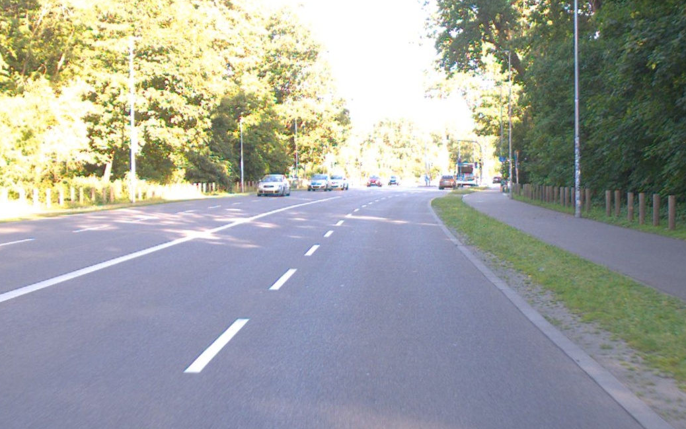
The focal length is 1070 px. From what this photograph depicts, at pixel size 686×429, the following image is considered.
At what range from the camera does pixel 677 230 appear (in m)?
26.2

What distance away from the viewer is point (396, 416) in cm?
700

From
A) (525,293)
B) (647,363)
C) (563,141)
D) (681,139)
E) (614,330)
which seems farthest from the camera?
(563,141)

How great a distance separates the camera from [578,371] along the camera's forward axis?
8.68 meters

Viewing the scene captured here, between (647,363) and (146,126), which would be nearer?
(647,363)

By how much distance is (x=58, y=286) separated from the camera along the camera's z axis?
14755 millimetres

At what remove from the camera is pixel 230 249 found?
22.6 m

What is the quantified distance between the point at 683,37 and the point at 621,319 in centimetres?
1409

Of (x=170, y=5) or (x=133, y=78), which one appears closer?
(x=133, y=78)

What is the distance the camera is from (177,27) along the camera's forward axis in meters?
63.1

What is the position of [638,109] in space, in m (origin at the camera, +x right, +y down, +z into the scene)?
(8.94, -3.03, 31.95)

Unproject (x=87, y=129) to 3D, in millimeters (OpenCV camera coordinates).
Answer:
(-14459, -4618, 61024)

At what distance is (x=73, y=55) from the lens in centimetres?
6209

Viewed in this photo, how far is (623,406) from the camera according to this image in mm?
7301

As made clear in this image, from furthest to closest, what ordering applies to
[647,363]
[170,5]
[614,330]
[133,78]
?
[170,5], [133,78], [614,330], [647,363]

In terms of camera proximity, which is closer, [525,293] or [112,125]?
[525,293]

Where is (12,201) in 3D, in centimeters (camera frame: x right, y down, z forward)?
(-1387, -52, 4553)

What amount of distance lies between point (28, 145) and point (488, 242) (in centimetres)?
2598

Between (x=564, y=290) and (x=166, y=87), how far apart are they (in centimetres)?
4881

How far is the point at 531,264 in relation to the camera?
62.3 feet

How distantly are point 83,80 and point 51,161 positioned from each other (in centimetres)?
887

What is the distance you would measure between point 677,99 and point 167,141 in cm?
3863

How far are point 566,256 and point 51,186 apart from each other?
37.3 m
